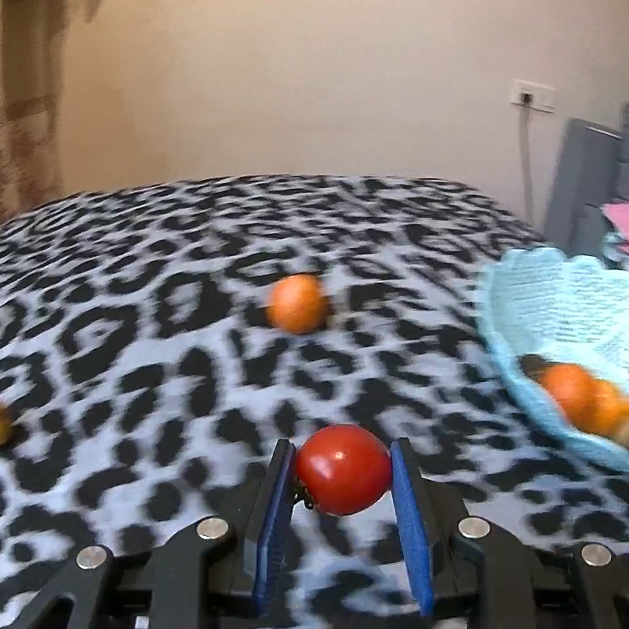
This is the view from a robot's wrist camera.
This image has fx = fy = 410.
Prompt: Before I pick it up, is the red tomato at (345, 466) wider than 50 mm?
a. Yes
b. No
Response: b

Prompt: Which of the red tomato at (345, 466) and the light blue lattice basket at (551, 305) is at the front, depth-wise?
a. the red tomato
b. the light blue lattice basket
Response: a

